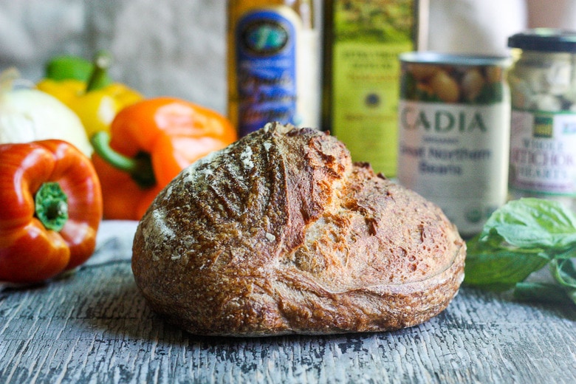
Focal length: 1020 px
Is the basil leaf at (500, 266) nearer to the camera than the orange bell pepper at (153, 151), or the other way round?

the basil leaf

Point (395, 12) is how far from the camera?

around 0.739 m

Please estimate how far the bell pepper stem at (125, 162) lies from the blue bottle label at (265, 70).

around 0.127 m

